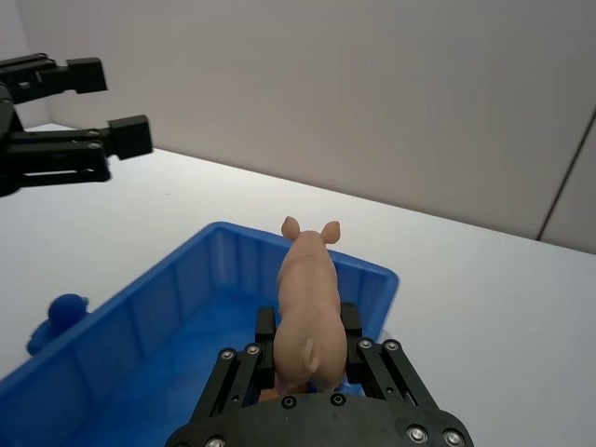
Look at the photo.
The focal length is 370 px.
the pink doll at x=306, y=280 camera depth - 15.6 cm
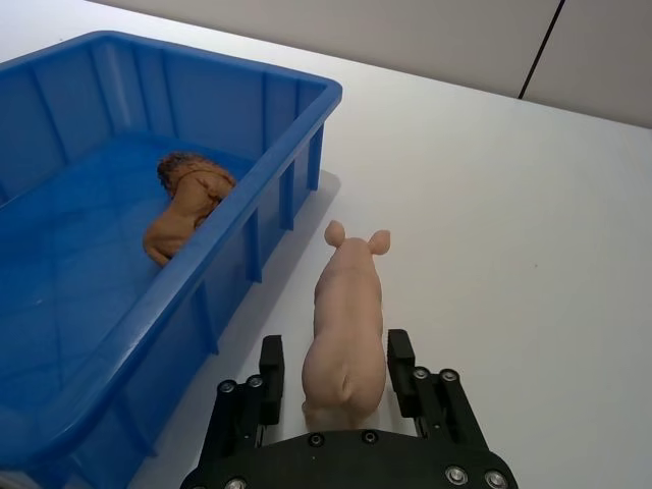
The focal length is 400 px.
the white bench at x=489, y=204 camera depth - 30.7 cm
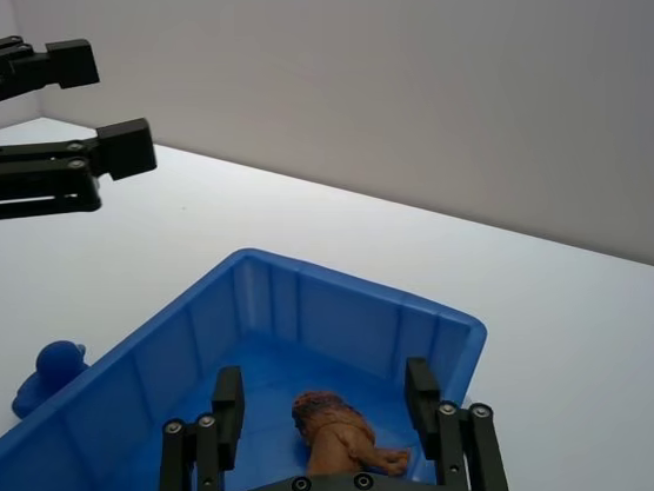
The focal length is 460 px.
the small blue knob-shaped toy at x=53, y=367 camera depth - 28.5 cm
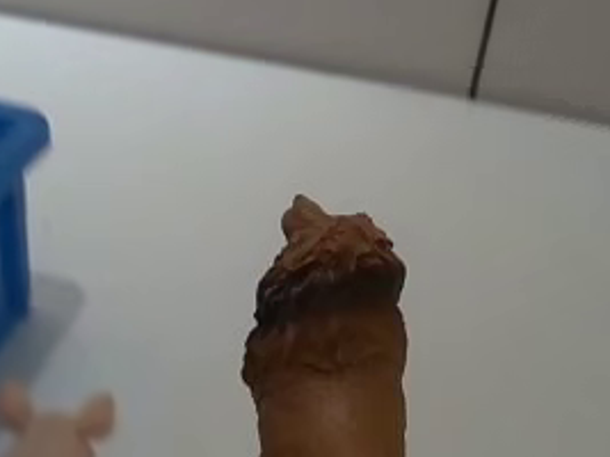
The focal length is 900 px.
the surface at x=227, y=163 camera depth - 44.6 cm
